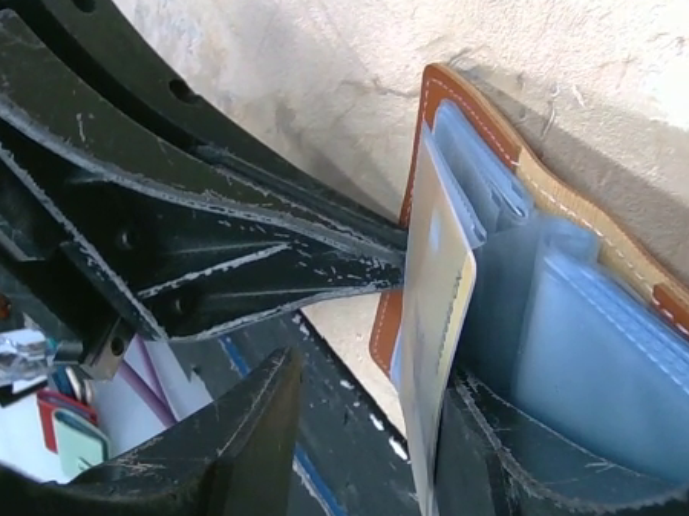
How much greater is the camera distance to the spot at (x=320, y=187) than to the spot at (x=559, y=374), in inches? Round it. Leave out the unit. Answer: 2
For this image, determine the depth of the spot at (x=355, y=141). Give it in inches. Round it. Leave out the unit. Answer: 8
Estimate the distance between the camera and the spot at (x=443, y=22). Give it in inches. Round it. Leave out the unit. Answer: 6
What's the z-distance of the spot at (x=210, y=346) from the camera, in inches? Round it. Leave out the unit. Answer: 13
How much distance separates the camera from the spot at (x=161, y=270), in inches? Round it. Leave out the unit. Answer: 7
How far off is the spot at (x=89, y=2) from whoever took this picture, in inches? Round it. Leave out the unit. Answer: 6
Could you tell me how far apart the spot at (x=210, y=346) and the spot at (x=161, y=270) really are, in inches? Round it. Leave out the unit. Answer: 7
